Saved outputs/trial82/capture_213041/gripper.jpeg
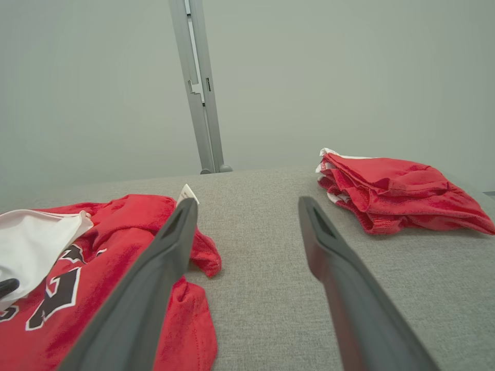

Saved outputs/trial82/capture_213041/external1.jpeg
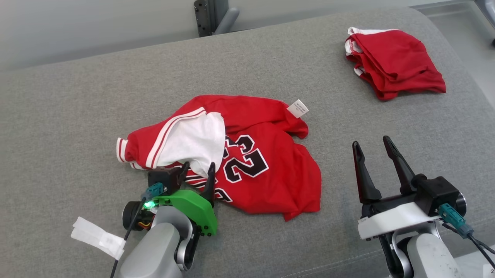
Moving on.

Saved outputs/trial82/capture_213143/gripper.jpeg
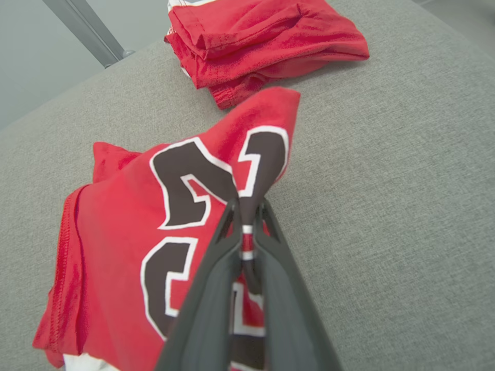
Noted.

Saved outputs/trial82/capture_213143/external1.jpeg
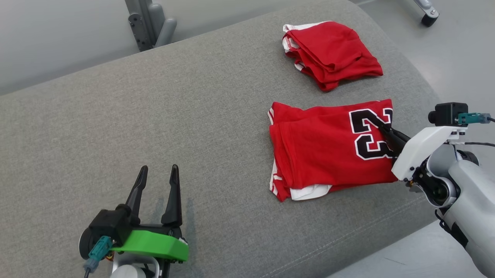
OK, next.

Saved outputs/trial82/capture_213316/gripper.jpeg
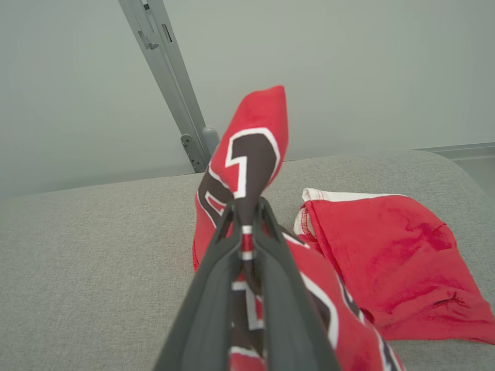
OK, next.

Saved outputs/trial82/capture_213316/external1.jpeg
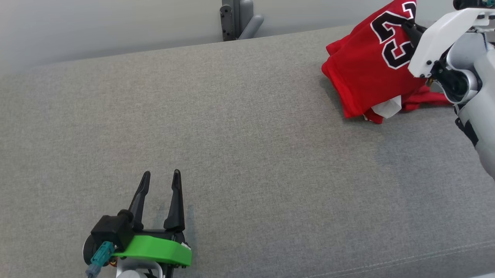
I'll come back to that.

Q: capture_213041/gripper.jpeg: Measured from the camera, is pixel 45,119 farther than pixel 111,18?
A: Yes
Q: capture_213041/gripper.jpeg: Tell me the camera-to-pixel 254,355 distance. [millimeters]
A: 189 millimeters
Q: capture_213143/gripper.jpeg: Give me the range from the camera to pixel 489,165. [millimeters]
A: 166 millimeters
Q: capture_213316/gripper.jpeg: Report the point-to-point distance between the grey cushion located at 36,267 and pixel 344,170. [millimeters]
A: 462 millimeters
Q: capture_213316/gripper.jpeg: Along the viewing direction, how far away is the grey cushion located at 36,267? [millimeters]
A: 331 millimeters
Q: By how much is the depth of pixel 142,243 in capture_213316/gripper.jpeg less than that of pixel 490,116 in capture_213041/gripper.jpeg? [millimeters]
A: 317 millimeters
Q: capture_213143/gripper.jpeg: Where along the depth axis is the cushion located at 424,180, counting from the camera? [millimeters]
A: 173 millimeters
